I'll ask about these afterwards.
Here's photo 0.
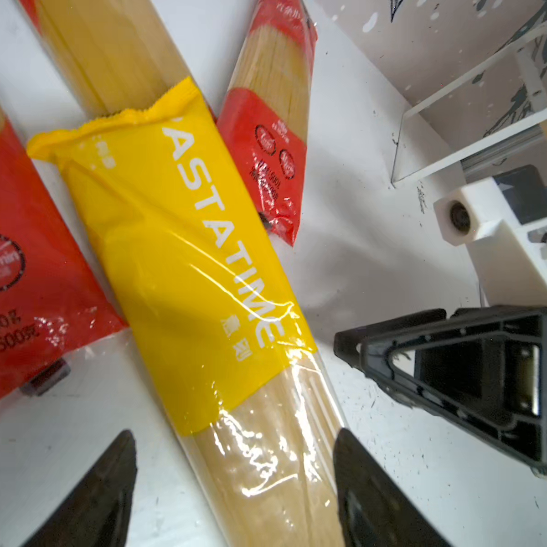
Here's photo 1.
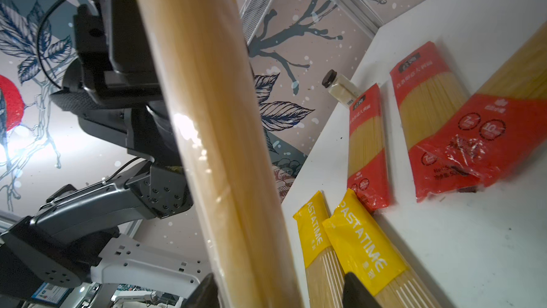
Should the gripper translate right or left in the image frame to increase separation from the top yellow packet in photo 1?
Left.

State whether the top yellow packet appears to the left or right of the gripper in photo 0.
Left.

